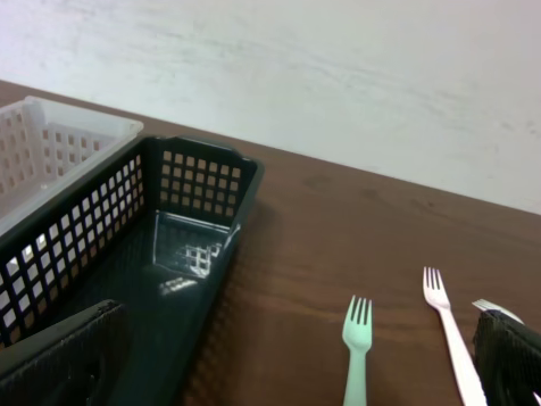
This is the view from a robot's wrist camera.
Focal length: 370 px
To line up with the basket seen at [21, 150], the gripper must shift left.
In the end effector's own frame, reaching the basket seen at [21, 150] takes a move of 27.1 centimetres to the left, 3.3 centimetres down and 26.8 centimetres forward.
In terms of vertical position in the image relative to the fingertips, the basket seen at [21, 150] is further up.
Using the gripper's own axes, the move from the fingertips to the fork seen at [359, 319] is 5.3 centimetres to the right, 16.4 centimetres down and 18.6 centimetres forward.
